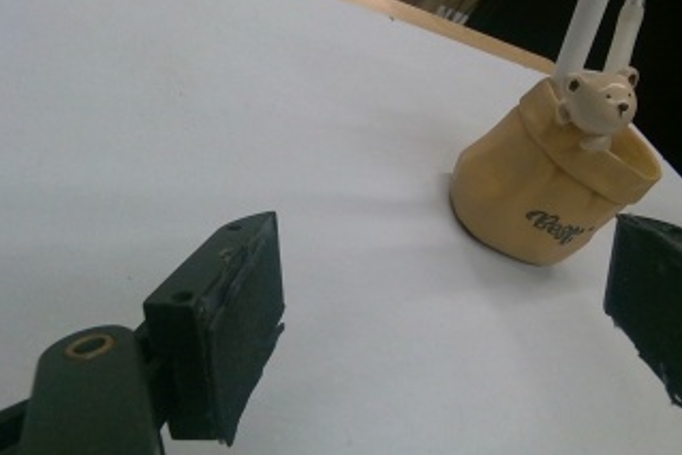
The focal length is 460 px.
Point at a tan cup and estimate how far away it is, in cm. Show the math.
Pixel: (539, 189)
Edge pixels: (498, 122), (598, 230)
Apparent size = √((598 - 498)² + (230 - 122)²) = 147 px
Physical size ≈ 7.6 cm
Depth = focal length · physical size / apparent size = 460 · 7.6 / 147 = 23.8 cm
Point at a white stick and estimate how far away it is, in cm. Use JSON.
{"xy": [584, 9], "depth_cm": 21.4}
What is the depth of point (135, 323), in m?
0.128
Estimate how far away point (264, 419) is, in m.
0.130
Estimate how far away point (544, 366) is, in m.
0.210
